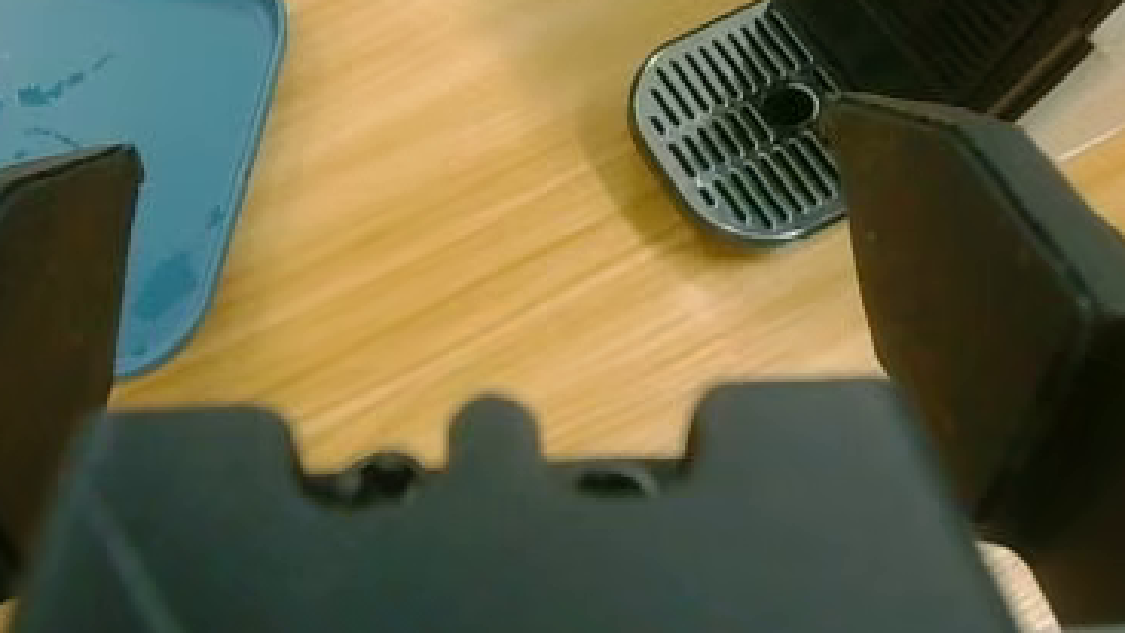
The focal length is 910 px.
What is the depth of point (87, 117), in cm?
33.7
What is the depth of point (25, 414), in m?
0.091
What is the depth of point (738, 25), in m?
0.327
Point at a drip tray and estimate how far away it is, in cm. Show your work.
Location: (732, 96)
Endpoints: (697, 31), (799, 236)
Apparent size = sqrt((799 - 697)^2 + (236 - 31)^2) = 229 px
Physical size: about 8.2 cm
Distance from the camera = focal length * physical size / apparent size = 910 * 8.2 / 229 = 32.6 cm
